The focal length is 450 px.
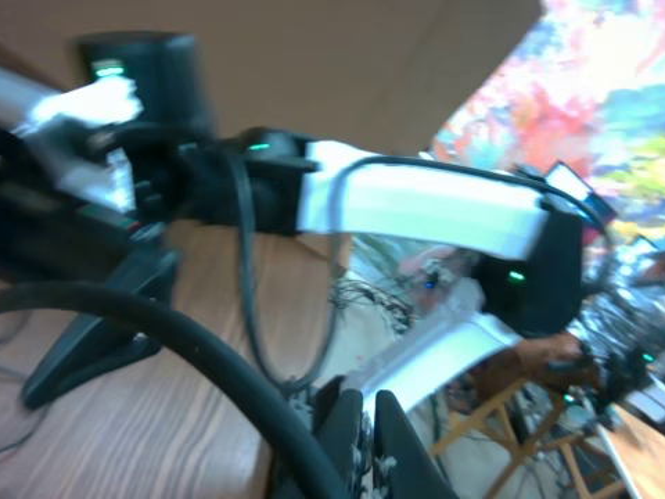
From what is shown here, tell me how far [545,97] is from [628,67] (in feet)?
1.353

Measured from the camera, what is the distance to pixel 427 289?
2.689 m

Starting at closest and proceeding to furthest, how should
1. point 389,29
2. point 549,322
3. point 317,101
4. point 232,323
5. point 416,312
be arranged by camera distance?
point 549,322 → point 232,323 → point 389,29 → point 317,101 → point 416,312

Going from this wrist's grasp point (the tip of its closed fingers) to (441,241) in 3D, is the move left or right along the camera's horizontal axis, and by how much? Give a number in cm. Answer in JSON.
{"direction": "right", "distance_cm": 7.6}

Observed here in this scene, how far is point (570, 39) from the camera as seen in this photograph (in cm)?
205.5

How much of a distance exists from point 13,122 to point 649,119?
276.2 centimetres

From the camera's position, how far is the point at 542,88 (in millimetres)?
2182

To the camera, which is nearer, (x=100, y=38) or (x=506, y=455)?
(x=100, y=38)

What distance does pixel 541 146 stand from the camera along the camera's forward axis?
2.326m

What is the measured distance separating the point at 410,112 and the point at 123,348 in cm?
72.8

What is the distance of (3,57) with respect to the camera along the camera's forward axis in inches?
31.72

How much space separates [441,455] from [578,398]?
88.0 cm

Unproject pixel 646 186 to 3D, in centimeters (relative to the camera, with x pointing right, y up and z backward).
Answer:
(177.8, 35.8, -238.2)

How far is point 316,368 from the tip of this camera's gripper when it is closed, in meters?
0.666

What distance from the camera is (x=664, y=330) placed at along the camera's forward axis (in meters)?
1.195

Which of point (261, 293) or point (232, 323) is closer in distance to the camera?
point (232, 323)

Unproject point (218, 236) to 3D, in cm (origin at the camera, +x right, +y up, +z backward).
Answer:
(-20.2, 2.3, -82.6)

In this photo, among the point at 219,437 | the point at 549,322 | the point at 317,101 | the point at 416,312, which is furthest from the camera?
the point at 416,312

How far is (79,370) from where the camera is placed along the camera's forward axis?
0.702 ft

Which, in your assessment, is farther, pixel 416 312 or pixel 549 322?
pixel 416 312

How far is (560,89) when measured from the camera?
7.132 ft

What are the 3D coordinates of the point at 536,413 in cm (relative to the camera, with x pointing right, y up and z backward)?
(132.6, -106.6, -279.3)

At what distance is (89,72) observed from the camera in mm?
268

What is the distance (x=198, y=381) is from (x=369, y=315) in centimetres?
191.6

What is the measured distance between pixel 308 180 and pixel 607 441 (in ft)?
4.589

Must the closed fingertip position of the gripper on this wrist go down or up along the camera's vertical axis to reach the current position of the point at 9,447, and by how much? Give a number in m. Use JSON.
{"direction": "down", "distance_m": 0.143}

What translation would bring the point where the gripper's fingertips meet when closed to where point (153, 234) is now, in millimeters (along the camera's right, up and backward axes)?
(-101, 42, -149)
